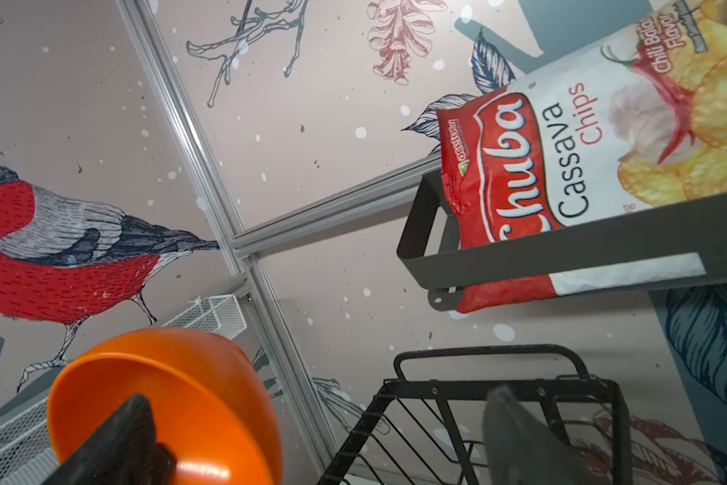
### Q: lateral offset of the orange bowl near (191,372) from the end effector's fingertips. Use a full sentence.
Compared with the fingertips, the orange bowl near (191,372) sits off to the side by 4.9 cm to the left.

### Tool tip moves 11 cm along its heading. Still short of the orange bowl near (191,372) afterwards? Reply YES or NO.
NO.

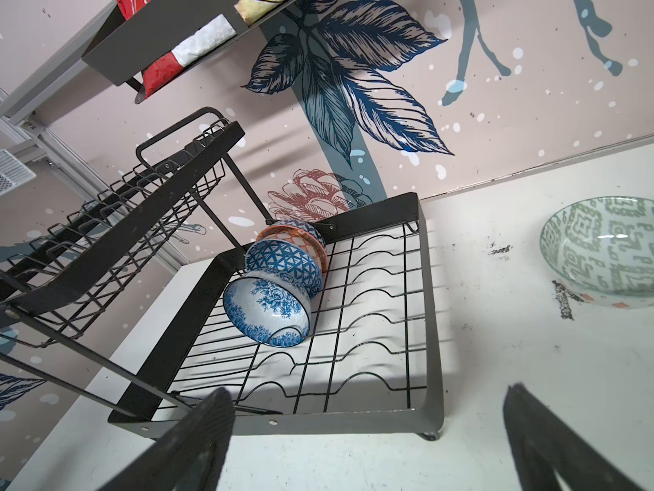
### Q: lateral offset of the patterned bowl near (630,251) from the end effector's fingertips. Use a full sentence.
Compared with the fingertips, the patterned bowl near (630,251) sits off to the side by 27.0 cm to the right.

### Tool tip moves 42 cm along its heading. Still short of the patterned bowl near (630,251) afterwards? Reply YES or NO.
NO.

